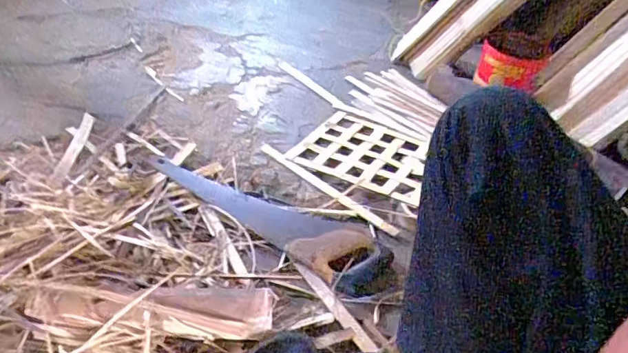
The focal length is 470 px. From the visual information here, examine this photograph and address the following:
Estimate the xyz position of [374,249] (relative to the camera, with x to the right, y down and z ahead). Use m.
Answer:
(0.101, 0.121, 0.781)

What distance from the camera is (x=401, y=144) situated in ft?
3.293

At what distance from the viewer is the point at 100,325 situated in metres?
0.595

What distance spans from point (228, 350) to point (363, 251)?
10.49 inches

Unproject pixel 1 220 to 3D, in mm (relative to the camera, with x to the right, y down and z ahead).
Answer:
(-487, 68, 734)

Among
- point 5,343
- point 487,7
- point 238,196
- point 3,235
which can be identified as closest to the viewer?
point 5,343

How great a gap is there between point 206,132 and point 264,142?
12.8cm

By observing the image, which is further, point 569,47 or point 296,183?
point 569,47

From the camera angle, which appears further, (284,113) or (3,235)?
(284,113)

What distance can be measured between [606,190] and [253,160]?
68.2 cm

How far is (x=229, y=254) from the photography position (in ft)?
2.503

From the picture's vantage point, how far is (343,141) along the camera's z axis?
101.7cm

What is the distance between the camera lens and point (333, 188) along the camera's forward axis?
906 mm

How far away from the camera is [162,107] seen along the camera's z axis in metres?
1.061

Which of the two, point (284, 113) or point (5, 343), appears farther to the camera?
point (284, 113)

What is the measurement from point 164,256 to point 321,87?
62.3 cm

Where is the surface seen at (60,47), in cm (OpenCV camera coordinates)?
(-66.3, -33.6, 123.3)

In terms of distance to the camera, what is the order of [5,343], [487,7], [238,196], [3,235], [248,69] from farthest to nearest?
[248,69] > [487,7] > [238,196] > [3,235] > [5,343]

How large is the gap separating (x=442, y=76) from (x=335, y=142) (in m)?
0.369

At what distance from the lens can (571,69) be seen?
1.094 metres

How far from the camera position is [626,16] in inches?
37.72

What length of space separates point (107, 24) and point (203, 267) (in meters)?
0.907

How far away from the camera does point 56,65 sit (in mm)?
1169
